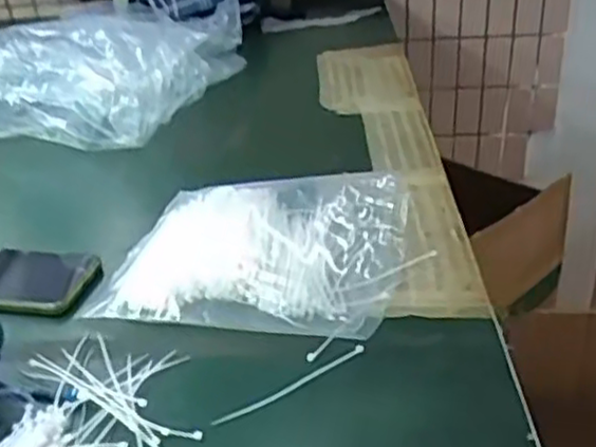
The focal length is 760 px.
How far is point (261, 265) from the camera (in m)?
0.574
